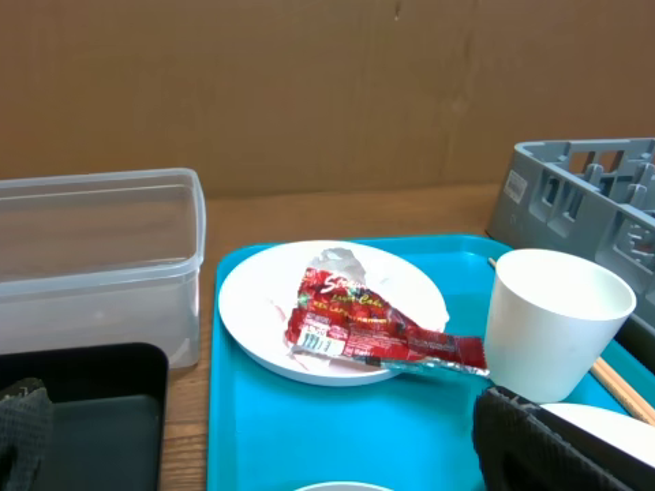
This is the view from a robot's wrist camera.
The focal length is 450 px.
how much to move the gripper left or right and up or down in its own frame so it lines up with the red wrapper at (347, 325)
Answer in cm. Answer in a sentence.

Move the gripper 5.8 cm to the right and 11.3 cm down.

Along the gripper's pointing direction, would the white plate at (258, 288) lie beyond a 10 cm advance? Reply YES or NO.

YES

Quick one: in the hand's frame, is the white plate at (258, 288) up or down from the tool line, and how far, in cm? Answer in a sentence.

You'd move 14.0 cm down.

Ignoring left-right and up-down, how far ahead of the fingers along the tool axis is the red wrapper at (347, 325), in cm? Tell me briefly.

Around 18.4 cm to go.

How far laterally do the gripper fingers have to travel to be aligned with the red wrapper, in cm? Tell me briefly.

Approximately 5.8 cm to the right.

